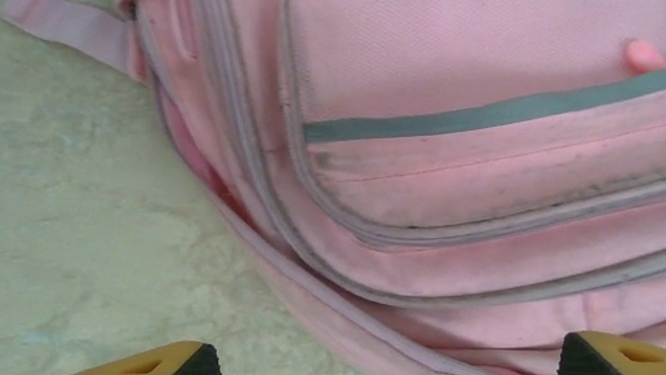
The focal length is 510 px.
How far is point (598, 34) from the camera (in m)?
0.256
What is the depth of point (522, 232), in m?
0.218
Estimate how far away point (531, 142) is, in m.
0.221
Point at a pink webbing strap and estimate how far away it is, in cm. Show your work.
Position in the image: (34, 8)
Endpoints: (71, 47), (89, 7)
Apparent size = √((89 - 71)² + (47 - 7)²) = 44 px
Physical size ≈ 2.5 cm
Distance = focal length × physical size / apparent size = 510 × 2.5 / 44 = 29.0 cm
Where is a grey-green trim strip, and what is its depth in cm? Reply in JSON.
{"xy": [533, 106], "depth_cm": 22.0}
